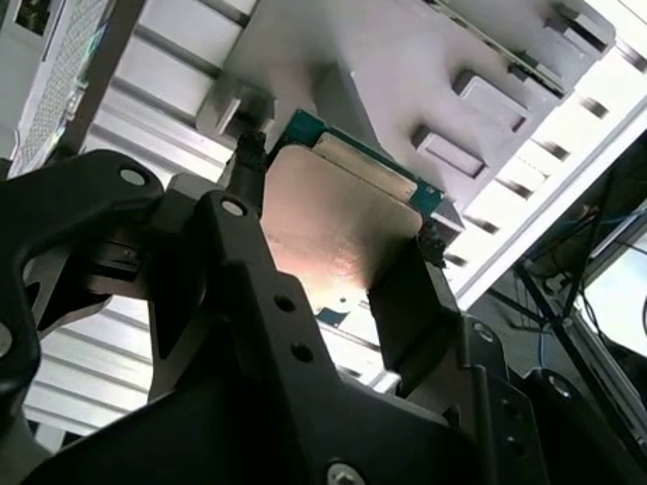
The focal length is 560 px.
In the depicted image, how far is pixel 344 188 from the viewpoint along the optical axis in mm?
142

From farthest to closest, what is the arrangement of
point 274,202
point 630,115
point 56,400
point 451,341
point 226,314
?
point 56,400
point 630,115
point 274,202
point 451,341
point 226,314

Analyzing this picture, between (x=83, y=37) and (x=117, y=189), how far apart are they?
21.3 centimetres

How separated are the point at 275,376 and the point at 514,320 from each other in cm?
177.9

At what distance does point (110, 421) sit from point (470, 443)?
0.562 meters

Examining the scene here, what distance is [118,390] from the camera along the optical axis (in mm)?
543

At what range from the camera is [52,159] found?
36.7 centimetres

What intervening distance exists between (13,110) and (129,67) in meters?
0.175

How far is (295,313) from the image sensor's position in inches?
3.36

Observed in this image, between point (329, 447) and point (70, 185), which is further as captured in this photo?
point (70, 185)

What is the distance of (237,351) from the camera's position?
80mm

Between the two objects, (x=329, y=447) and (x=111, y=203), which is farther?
(x=111, y=203)

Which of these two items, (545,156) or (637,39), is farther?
(545,156)

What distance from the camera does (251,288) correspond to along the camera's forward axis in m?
0.085

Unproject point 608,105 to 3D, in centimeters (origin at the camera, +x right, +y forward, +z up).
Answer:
(21.0, 42.3, 10.1)

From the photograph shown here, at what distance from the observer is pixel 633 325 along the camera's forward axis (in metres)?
1.600

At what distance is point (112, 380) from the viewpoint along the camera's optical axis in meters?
0.534

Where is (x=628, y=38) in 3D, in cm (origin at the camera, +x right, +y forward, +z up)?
(20.9, 39.5, 14.0)

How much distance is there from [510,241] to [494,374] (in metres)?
0.402

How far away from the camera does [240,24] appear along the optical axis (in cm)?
36.2

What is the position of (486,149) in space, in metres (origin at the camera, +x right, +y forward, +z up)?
(0.121, 0.424, 0.069)

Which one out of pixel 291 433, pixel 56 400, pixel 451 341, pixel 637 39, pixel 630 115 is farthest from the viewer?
pixel 56 400

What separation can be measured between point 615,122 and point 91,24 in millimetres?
371
